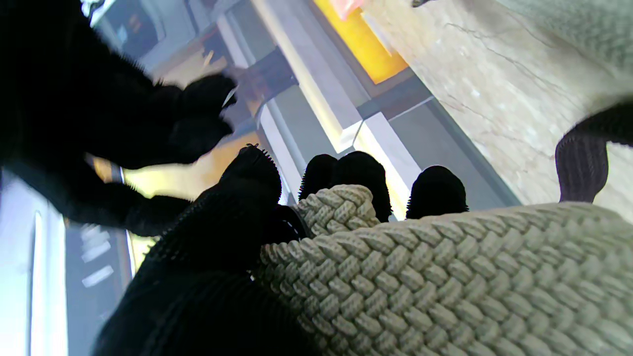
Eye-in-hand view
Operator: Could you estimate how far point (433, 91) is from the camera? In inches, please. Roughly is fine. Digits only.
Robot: 17
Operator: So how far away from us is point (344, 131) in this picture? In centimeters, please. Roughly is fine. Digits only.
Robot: 48
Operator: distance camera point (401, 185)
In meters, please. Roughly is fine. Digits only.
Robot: 0.42
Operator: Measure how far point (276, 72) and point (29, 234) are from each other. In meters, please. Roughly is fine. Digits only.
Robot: 0.76
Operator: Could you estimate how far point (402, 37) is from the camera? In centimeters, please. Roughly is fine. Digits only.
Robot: 42
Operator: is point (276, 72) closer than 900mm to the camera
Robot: yes
